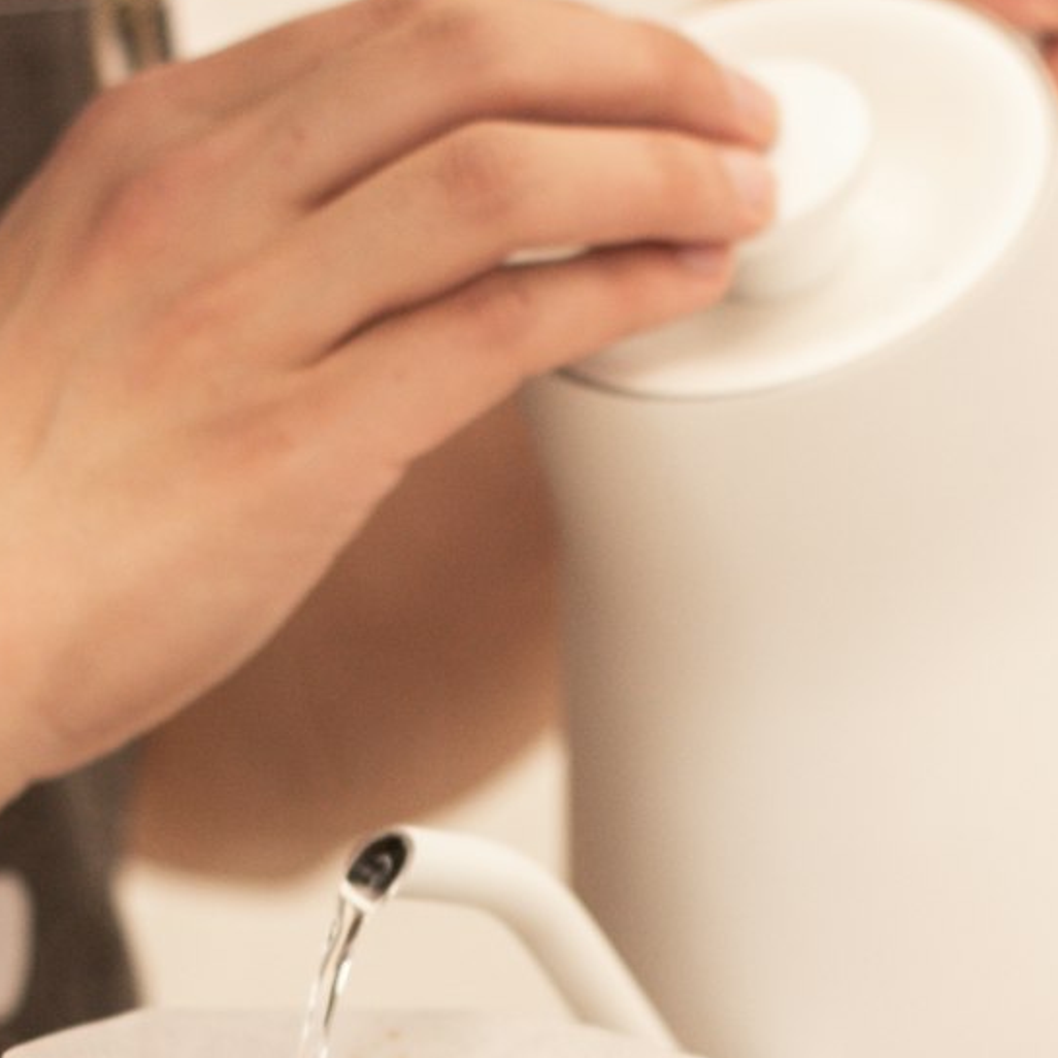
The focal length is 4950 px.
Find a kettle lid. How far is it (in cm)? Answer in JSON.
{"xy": [859, 185], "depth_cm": 92.8}
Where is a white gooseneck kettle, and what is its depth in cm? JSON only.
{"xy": [952, 657], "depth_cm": 93.5}
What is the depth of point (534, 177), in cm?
90.4
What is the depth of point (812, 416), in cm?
89.8
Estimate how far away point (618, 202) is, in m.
0.891
